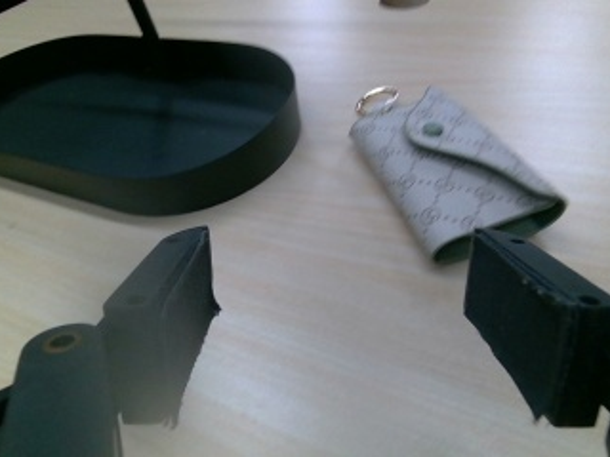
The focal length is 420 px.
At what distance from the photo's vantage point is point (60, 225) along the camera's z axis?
9.49 inches

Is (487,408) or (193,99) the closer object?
(487,408)

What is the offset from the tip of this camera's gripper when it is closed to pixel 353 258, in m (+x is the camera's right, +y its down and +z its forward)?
(0.015, 0.005, 0.084)

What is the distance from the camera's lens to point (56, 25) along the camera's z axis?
19.24 inches

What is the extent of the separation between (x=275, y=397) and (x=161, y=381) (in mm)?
93

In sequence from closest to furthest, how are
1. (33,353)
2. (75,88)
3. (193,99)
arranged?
(33,353)
(193,99)
(75,88)

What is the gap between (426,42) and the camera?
33.2cm

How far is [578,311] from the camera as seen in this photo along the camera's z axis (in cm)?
6.5

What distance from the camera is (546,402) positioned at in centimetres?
7.2

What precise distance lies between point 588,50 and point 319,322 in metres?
0.282

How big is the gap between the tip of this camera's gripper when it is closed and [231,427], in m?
0.084

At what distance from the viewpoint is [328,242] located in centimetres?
20.5

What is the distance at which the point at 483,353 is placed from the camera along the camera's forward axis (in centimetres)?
15.8

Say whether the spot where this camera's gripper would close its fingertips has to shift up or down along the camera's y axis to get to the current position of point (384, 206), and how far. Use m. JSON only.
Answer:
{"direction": "up", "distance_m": 0.020}

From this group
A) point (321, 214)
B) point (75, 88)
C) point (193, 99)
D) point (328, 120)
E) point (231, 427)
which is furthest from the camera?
point (75, 88)

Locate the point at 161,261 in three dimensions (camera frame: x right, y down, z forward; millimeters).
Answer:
(-30, 7, 85)

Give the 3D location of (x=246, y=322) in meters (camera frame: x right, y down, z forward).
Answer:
(-0.025, 0.041, 0.181)

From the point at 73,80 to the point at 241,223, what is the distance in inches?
10.45

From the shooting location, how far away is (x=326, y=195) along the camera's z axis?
228mm

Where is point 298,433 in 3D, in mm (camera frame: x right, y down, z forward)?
(-2, 74, 148)

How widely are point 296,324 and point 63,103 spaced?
29.9 cm

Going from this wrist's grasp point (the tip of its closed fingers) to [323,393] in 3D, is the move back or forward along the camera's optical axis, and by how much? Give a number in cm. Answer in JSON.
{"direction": "forward", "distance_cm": 4.4}

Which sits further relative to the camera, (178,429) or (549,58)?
(549,58)

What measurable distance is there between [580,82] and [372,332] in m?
0.226

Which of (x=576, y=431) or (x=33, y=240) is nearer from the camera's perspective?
(x=576, y=431)

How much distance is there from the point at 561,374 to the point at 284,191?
18.1 centimetres

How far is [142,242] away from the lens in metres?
0.222
